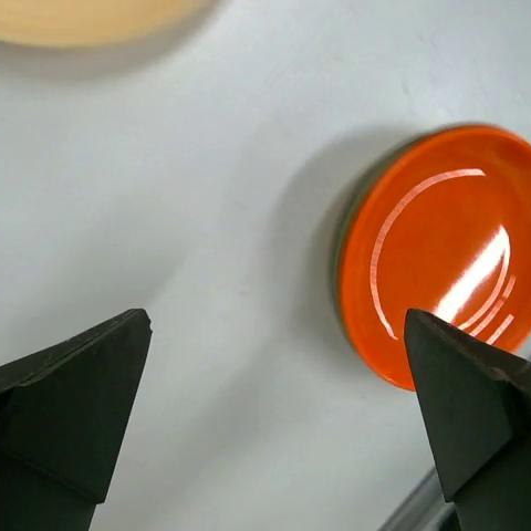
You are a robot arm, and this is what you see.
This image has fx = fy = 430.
the orange plate at <456, 237> distance from fingertips (cm) = 16.3
